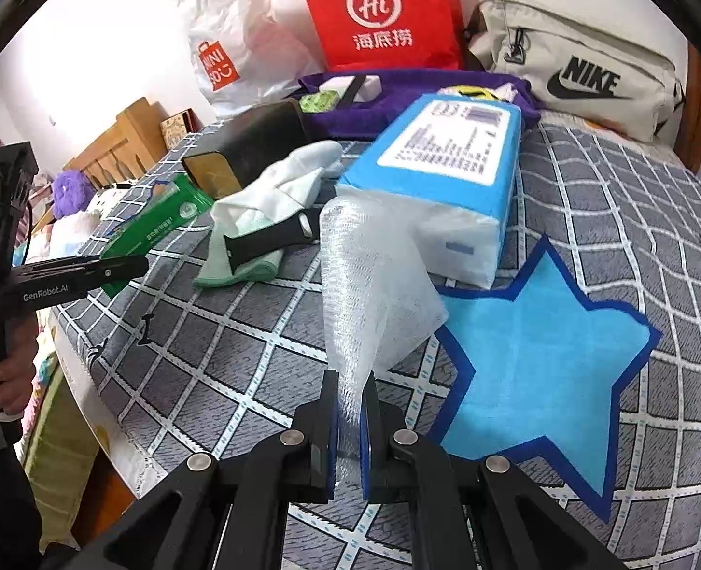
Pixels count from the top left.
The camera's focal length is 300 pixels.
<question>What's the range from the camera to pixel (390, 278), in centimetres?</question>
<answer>Roughly 12.1 centimetres from the viewpoint.</answer>
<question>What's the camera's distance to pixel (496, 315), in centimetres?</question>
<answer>That's 14.4 centimetres.</answer>
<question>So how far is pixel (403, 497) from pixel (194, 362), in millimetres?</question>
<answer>About 157 millimetres, straight-line.</answer>
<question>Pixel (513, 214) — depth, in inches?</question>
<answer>Estimated at 7.2 inches.</answer>
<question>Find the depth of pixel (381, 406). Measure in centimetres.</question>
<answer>9.5 centimetres.</answer>
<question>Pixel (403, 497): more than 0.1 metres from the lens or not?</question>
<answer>No.</answer>
